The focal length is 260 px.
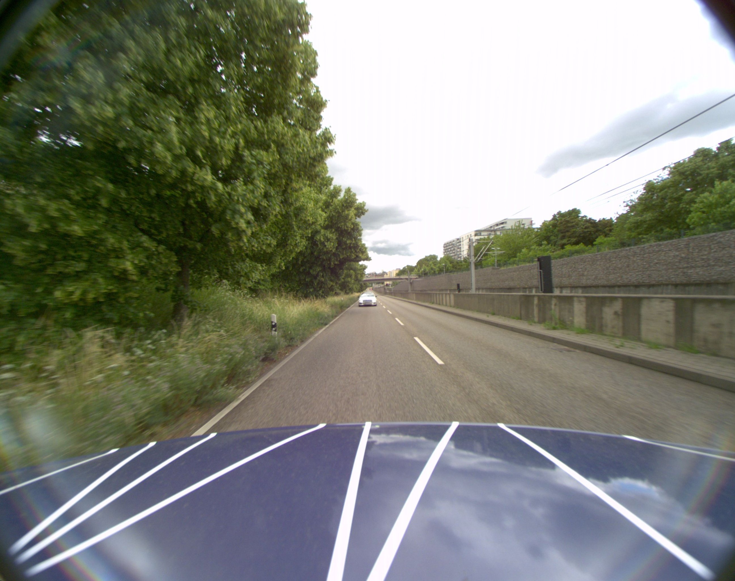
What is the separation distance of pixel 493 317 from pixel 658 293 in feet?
29.6

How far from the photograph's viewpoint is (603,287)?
16.4 m

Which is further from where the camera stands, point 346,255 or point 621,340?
point 346,255

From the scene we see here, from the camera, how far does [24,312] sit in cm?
348

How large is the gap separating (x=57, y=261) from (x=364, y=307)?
71.4 feet

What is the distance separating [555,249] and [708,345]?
4966 cm

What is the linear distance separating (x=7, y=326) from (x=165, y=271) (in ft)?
6.54

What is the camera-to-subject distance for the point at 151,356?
4.32m

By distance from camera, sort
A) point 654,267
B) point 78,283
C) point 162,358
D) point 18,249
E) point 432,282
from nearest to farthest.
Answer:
point 18,249 → point 78,283 → point 162,358 → point 654,267 → point 432,282

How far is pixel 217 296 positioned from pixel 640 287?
21157mm

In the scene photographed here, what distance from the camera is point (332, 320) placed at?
14458mm

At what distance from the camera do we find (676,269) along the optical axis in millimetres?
12854

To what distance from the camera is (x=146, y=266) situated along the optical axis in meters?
4.55

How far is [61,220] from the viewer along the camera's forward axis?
140 inches

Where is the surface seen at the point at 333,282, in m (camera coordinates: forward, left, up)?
(19.32, 2.67, 0.84)

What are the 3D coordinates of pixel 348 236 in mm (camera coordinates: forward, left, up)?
(18413, 1477, 4043)

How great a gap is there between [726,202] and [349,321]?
83.9ft

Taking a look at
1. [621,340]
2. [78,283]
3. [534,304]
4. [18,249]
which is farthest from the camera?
[534,304]

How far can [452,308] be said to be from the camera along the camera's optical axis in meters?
18.2

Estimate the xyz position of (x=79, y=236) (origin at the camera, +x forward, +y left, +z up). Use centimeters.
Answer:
(361, 405, 79)

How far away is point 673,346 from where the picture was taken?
494 centimetres

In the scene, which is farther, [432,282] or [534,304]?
[432,282]

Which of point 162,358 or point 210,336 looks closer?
point 162,358
